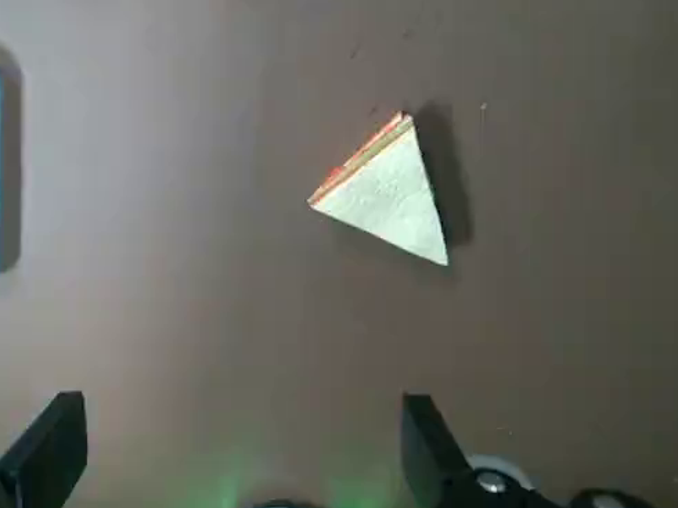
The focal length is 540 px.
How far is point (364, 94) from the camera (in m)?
0.51
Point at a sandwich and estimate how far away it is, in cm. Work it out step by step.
Position in the image: (386, 188)
Endpoints: (375, 236), (418, 142)
Size in pixels = sqrt((418 - 375)**2 + (236 - 142)**2) = 103 px
Real size ~ 9.4 cm
Distance from the camera = focal length * real size / size in pixels = 540 * 9.4 / 103 = 49.3 cm
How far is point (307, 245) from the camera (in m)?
0.56
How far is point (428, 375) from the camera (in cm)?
60.3
